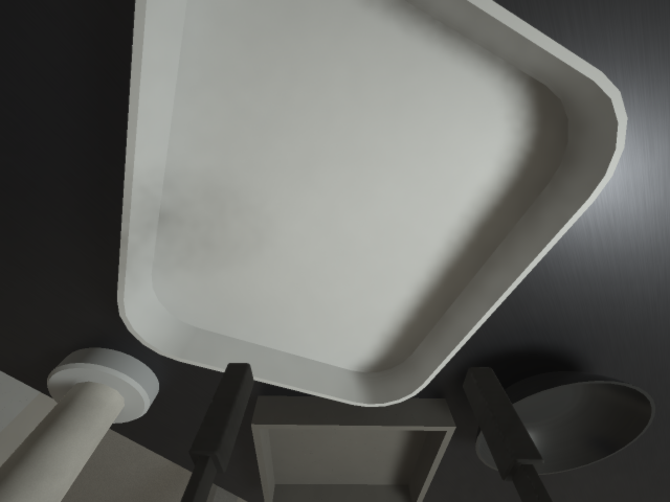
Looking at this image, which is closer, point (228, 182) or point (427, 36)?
point (427, 36)

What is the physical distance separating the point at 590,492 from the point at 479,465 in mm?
211

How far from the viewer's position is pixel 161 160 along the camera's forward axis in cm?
16.7

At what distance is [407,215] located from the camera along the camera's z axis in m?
0.192

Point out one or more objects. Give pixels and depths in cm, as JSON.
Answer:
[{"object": "tray", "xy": [347, 182], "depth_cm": 18.0}]

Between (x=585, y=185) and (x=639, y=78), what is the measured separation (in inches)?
2.71

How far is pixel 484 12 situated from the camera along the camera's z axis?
0.115m

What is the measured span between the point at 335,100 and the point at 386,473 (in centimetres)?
45.1

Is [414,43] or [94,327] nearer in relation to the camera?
[414,43]

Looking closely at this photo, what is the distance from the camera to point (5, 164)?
174 millimetres

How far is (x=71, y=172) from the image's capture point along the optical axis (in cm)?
17.7

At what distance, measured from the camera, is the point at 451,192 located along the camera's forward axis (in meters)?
0.184

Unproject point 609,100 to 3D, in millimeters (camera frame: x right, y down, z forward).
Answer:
(133, -73, 131)

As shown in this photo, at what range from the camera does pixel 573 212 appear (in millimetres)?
159

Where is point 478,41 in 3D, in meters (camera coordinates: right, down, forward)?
(0.075, -0.110, 0.142)

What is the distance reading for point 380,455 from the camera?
34.7cm

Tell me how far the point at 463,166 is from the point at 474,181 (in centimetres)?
1.4

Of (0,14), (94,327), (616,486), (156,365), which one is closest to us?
(0,14)
